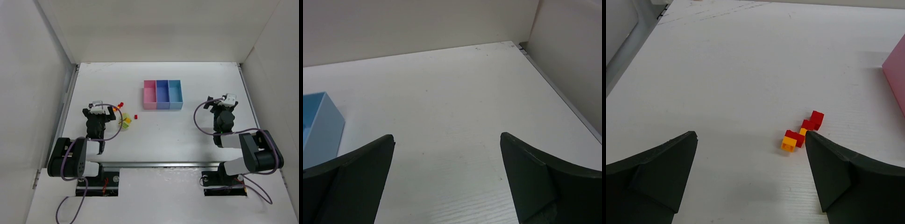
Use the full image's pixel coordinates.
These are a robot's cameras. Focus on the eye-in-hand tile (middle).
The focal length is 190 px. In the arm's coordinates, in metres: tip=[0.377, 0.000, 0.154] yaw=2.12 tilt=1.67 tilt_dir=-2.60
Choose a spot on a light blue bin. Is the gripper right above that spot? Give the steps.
Light blue bin: at (319, 125)
Going straight down, the gripper lands at: (455, 200)
Offset right in the image ≈ -0.189 m
Offset up in the image ≈ 0.083 m
Image right, in the arm's axes = (cos(yaw), sin(yaw)) = (cos(2.12), sin(2.12)) = (-0.522, 0.853)
Image up, in the arm's axes = (-sin(yaw), cos(yaw)) = (-0.853, -0.522)
Move = offset right × image right + offset up × image up = -0.189 × (-0.522, 0.853) + 0.083 × (-0.853, -0.522) = (0.028, -0.205) m
New position = tip + move = (0.377, 0.000) + (0.028, -0.205) = (0.405, -0.205) m
Length of the move = √(0.028² + (-0.205)²) = 0.207 m
Lined up (within 0.02 m)? 0.207 ≥ 0.02, so no
